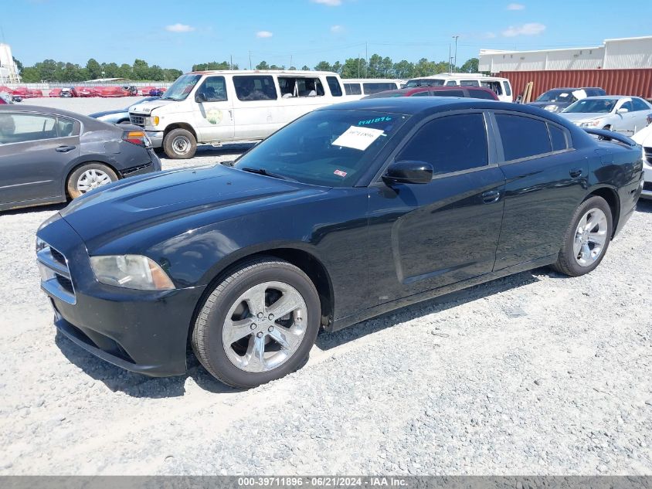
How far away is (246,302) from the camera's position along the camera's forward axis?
2.98 m

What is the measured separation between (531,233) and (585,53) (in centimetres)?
4222

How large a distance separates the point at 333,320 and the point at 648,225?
552 cm

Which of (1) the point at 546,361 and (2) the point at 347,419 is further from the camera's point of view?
(1) the point at 546,361

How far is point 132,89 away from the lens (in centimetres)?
5254

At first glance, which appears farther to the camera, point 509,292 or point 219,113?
point 219,113

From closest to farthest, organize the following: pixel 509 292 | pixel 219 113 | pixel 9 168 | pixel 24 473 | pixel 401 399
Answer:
pixel 24 473 < pixel 401 399 < pixel 509 292 < pixel 9 168 < pixel 219 113

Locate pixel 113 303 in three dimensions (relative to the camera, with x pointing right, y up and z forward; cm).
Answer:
(-109, -30, 270)

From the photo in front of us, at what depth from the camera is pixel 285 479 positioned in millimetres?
2457

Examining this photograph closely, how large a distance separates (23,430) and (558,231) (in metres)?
4.11

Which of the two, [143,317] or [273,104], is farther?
[273,104]

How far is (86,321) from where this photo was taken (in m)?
2.84

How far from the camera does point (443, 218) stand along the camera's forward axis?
3.64 meters

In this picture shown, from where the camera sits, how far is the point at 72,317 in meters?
2.96

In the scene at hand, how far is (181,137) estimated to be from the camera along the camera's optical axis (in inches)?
477

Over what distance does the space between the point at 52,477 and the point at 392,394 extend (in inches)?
70.6

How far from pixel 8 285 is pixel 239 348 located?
2717 mm

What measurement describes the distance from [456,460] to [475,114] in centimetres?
254

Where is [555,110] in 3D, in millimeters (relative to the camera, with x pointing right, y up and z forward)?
(7802, 4553, 17994)

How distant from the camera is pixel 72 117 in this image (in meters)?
7.42

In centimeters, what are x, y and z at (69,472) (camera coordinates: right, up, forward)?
(-121, -107, 248)

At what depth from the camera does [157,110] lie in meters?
11.8

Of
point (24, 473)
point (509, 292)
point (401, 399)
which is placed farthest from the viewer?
point (509, 292)
